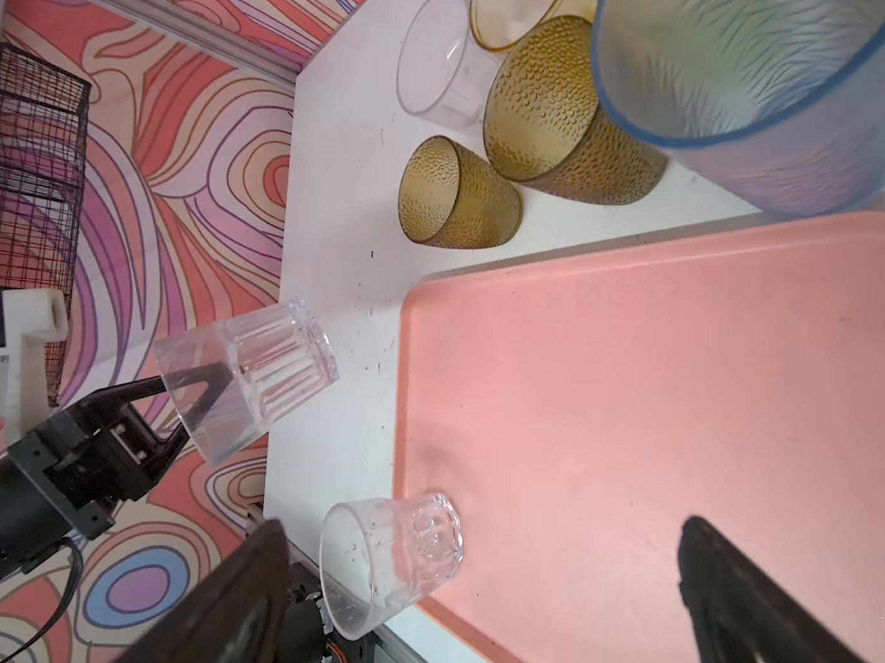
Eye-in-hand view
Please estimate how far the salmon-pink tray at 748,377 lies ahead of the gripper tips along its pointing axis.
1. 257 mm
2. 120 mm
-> 2
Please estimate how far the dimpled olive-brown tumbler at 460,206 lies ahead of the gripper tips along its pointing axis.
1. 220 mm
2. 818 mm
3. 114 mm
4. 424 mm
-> 1
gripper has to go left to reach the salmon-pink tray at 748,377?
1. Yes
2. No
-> 2
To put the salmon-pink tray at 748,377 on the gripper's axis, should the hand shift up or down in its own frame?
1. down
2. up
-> 1
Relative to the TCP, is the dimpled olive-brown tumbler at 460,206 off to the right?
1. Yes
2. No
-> 2
